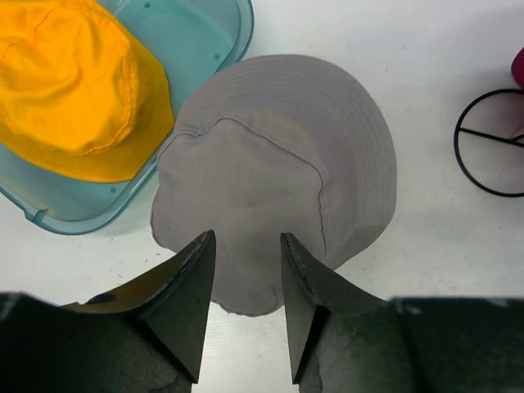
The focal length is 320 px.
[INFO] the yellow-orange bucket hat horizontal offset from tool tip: 17.1 cm left
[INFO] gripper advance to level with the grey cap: 6.6 cm
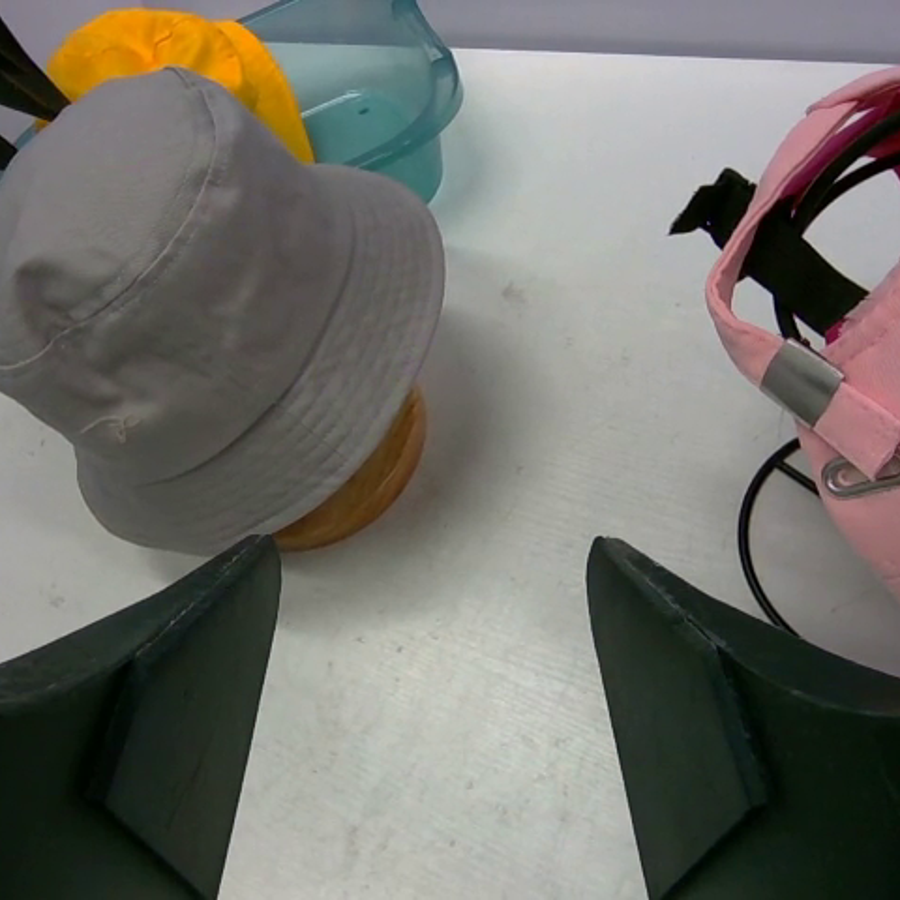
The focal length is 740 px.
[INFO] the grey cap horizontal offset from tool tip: 8.6 cm left
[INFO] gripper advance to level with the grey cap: 14.7 cm
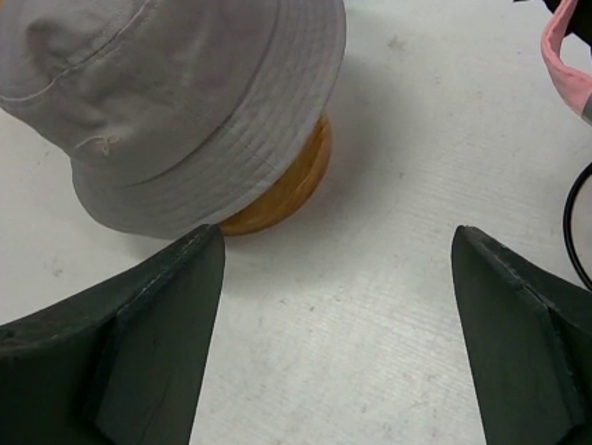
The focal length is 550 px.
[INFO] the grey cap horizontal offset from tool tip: 8.5 cm left
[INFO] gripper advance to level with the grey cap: 14.7 cm
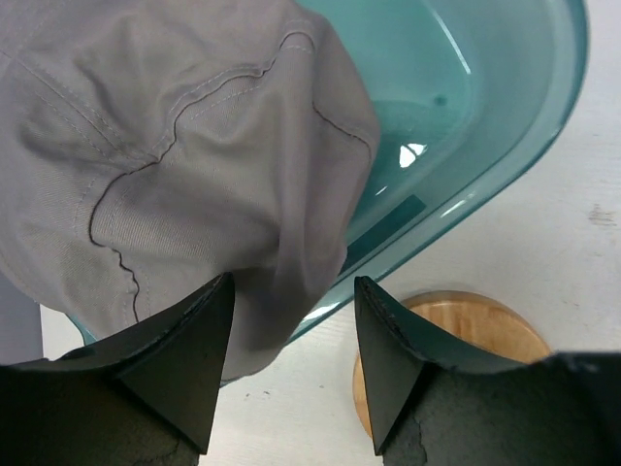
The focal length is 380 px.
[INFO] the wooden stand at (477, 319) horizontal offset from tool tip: 12.7 cm right
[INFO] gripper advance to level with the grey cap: 4.9 cm
